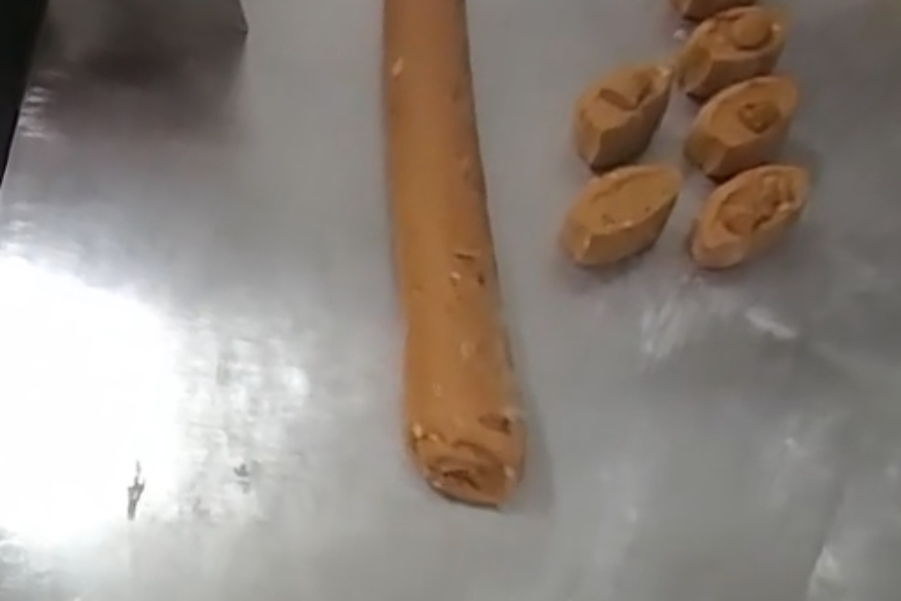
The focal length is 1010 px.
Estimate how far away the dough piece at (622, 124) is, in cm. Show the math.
Edge pixels: (652, 62), (594, 173)
Real size ≈ 7.3 cm
Size in pixels = √((652 - 594)² + (173 - 62)²) = 125 px
Distance from the camera = focal length · real size / size in pixels = 1010 · 7.3 / 125 = 59.0 cm
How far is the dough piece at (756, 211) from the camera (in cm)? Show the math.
Edge pixels: (689, 251), (809, 180)
Real size ≈ 8.0 cm
Size in pixels = √((809 - 689)² + (251 - 180)²) = 139 px
Distance from the camera = focal length · real size / size in pixels = 1010 · 8.0 / 139 = 58.1 cm
